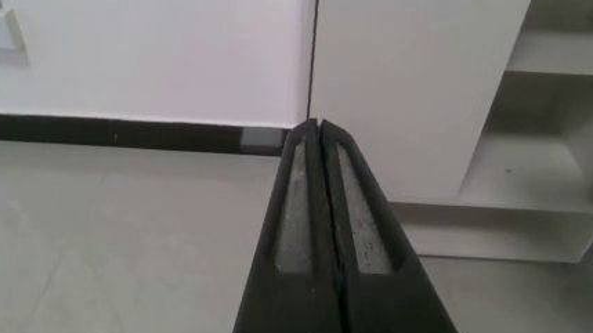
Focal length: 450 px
<question>What's the z-distance of the point at (132,271) from the camera?
[a] 49.5 centimeters
[b] 74.0 centimeters</question>
<answer>b</answer>
<question>How far does the point at (33,14) sit from the point at (8,253)?
[a] 78.0 centimeters
[b] 23.2 centimeters
[c] 12.7 centimeters
[d] 42.6 centimeters</question>
<answer>d</answer>
<question>distance the point at (205,39) and the point at (115,195)
[a] 154.6 centimeters
[b] 34.3 centimeters
[c] 328.3 centimeters
[d] 72.8 centimeters</question>
<answer>b</answer>
<question>Depth to the point at (158,15), please.
[a] 285.6 centimeters
[b] 545.0 centimeters
[c] 78.4 centimeters
[d] 149.7 centimeters</question>
<answer>c</answer>
<question>If I'm looking through this camera, how far away is the point at (145,274)?
[a] 12.6 centimeters
[b] 40.9 centimeters
[c] 22.7 centimeters
[d] 73.8 centimeters</question>
<answer>d</answer>
<question>Distance, the point at (145,274) to the point at (158,15)?
[a] 45.0 centimeters
[b] 89.6 centimeters</question>
<answer>a</answer>
